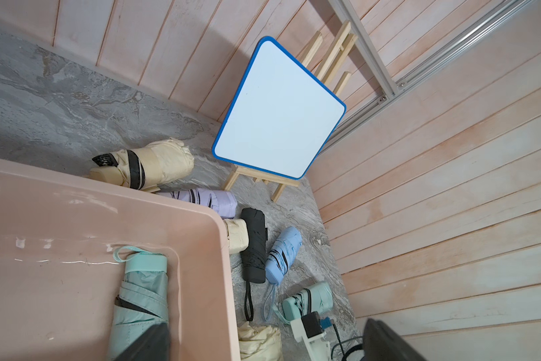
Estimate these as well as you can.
What left-right and up-down translation of the end effector aligns it with the fabric at 260,339, leaving depth alone, in cm? 1.0 left and 24.7 down
Camera distance of the fabric at 260,339, in cm? Digits only. 34.9
